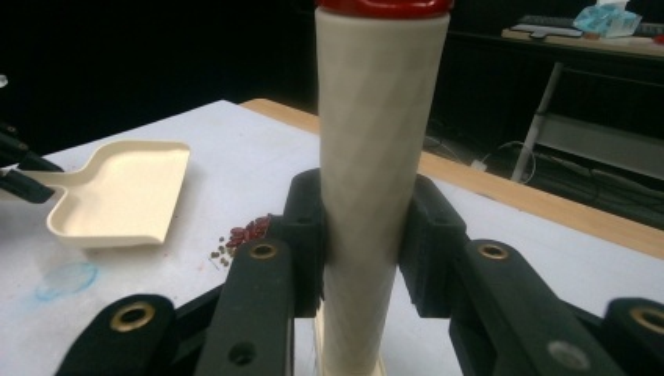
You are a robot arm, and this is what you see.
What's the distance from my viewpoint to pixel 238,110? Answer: 664 mm
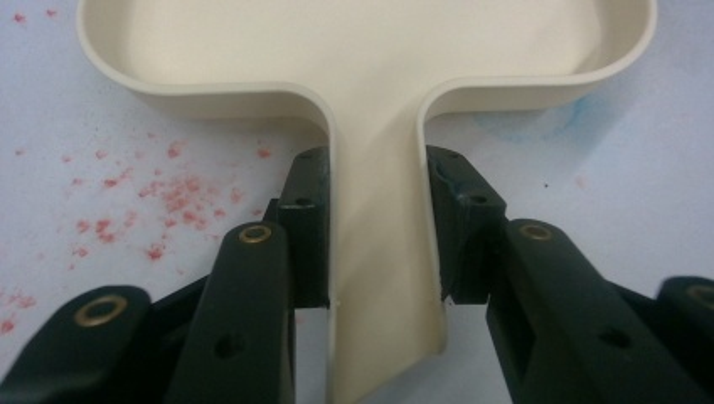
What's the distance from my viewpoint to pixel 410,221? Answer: 98 mm
